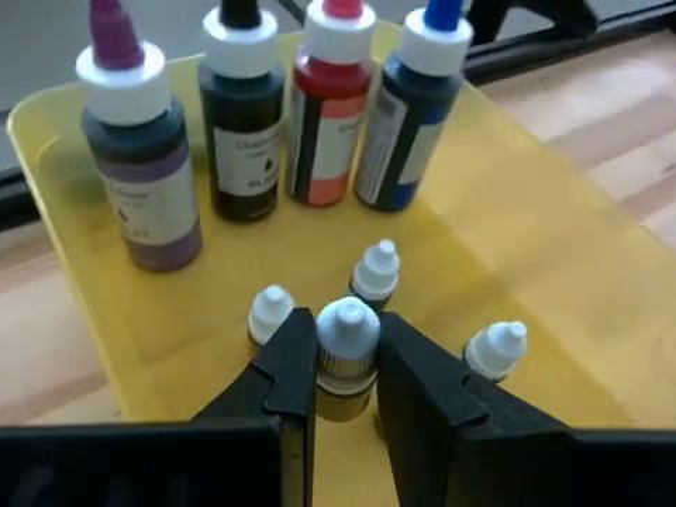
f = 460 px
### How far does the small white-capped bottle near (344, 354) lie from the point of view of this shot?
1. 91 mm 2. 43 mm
1

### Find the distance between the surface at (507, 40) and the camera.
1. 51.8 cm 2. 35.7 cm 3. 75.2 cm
2

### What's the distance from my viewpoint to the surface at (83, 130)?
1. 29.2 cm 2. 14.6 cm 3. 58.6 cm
2

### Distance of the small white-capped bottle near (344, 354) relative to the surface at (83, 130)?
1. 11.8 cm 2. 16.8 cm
1

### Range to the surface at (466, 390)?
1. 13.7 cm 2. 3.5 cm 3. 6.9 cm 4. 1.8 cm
3

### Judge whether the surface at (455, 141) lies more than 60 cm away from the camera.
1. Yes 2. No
2

